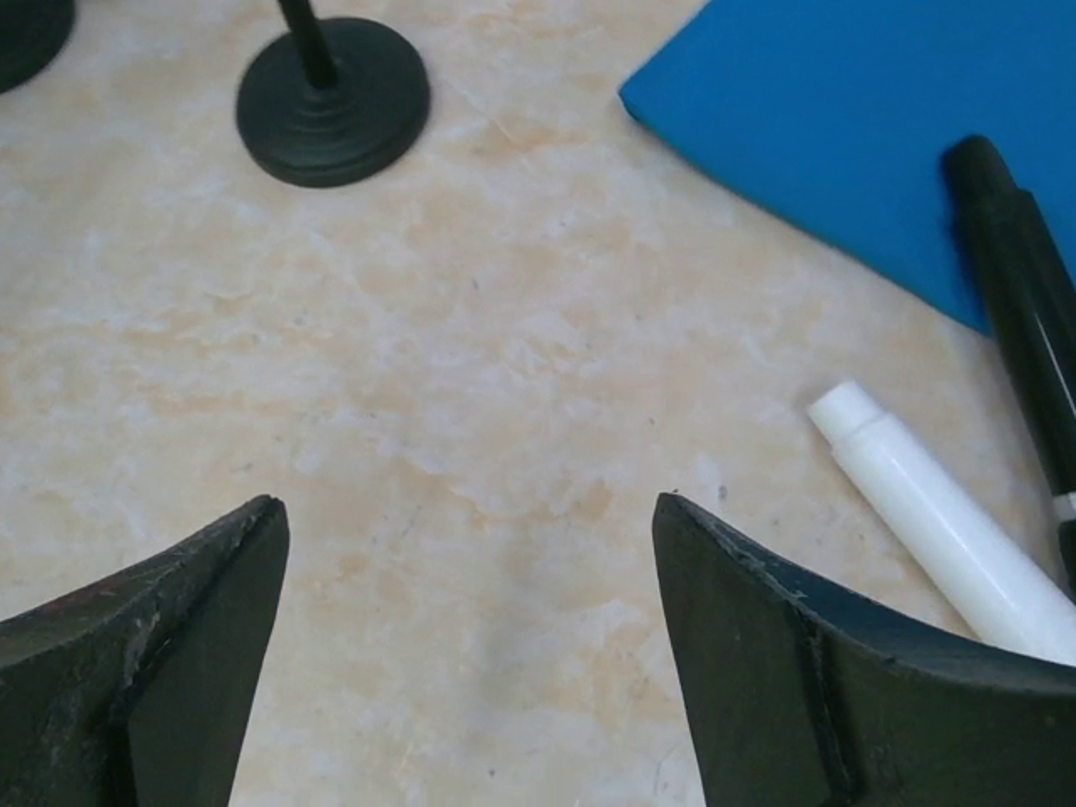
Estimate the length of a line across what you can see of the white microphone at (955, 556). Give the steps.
Real size ≈ 3.2 cm
Edges: (931, 579), (994, 521)
Apparent size = √((994 - 931)² + (579 - 521)²) = 86 px
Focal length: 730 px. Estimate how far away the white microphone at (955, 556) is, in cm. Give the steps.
Distance = focal length · real size / apparent size = 730 · 3.2 / 86 = 27.2 cm
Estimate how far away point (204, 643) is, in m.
0.103
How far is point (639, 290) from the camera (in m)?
0.361
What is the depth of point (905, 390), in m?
0.331
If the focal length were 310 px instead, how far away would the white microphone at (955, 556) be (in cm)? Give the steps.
Distance = focal length · real size / apparent size = 310 · 3.2 / 86 = 11.5 cm
